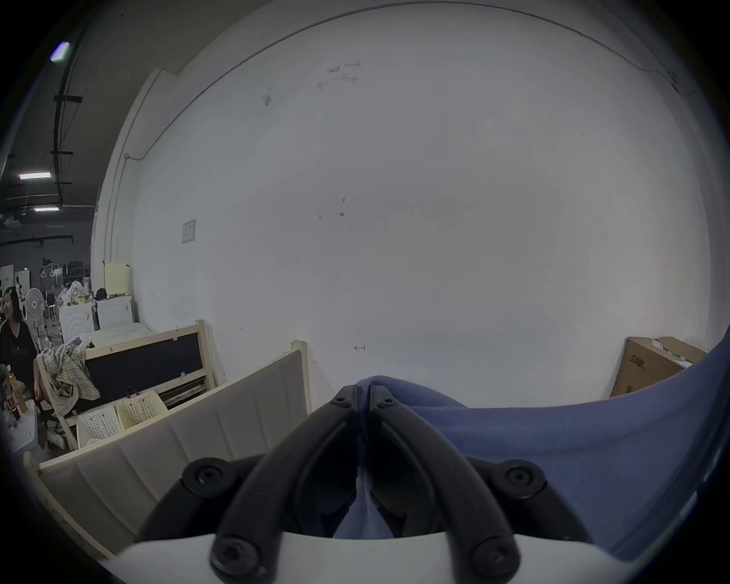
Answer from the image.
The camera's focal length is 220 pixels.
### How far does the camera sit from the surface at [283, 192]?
~96.9 centimetres

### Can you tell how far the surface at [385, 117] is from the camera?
~78.2 centimetres

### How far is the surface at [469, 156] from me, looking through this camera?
~69.3 centimetres

